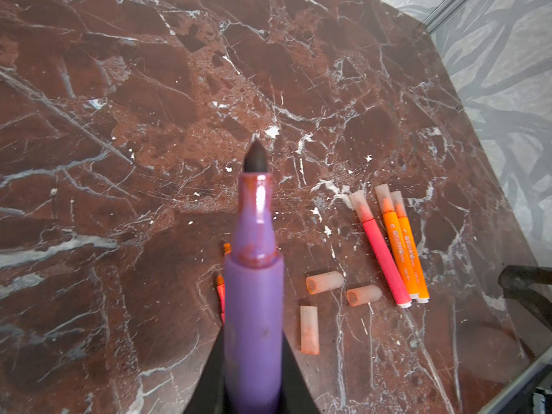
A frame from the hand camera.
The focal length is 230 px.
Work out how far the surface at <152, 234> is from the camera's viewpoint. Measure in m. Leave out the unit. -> 0.176
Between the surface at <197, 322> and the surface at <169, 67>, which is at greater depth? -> surface at <169, 67>
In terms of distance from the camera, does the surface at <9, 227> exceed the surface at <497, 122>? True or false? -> False.
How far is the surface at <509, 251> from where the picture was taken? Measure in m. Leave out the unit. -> 0.470
